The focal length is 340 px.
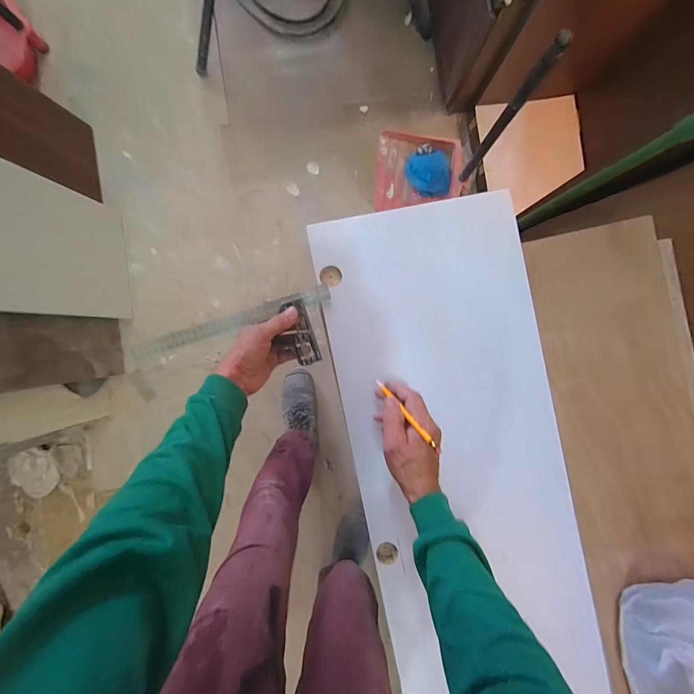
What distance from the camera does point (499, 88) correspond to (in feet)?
3.23

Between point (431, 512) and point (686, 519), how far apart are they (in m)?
0.56

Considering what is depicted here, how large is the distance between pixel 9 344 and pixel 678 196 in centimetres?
149.5

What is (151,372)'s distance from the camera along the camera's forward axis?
107.8 centimetres

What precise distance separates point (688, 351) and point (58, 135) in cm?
158.4

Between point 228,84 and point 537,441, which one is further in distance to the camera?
point 228,84

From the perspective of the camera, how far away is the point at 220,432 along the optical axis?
404 mm

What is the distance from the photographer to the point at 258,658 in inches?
18.23

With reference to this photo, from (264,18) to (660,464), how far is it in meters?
1.63

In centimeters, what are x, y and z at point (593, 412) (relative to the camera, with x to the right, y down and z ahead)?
(43.4, 11.4, 59.9)

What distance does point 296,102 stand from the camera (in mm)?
1115

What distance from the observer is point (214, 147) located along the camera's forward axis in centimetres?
111.5

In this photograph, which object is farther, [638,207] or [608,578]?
[638,207]

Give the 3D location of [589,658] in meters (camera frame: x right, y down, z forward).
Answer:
(0.393, 0.504, 0.562)

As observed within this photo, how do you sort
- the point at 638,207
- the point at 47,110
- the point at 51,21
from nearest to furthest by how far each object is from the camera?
the point at 638,207, the point at 47,110, the point at 51,21

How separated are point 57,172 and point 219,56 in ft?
2.04

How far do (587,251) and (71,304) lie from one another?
4.043ft

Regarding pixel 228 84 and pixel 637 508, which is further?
pixel 228 84

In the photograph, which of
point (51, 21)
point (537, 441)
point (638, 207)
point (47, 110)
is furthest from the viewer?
point (51, 21)

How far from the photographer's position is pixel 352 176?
1.12m

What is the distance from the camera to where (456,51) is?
96.1cm

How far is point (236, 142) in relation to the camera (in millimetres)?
1115

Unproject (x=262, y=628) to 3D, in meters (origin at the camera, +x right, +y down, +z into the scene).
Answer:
(-0.118, 0.391, 0.486)
